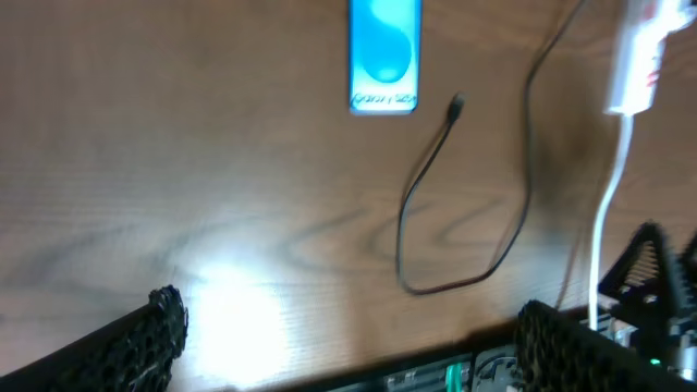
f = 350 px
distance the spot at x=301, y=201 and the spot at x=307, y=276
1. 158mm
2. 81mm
2. 81mm
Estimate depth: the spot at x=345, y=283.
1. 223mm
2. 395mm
2. 395mm
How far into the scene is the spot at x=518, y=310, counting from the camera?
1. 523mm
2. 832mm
1. 523mm
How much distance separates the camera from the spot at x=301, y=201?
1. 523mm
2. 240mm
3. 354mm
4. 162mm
3. 354mm
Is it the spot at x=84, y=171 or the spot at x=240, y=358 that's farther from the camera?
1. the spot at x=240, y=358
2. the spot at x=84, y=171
1. the spot at x=240, y=358
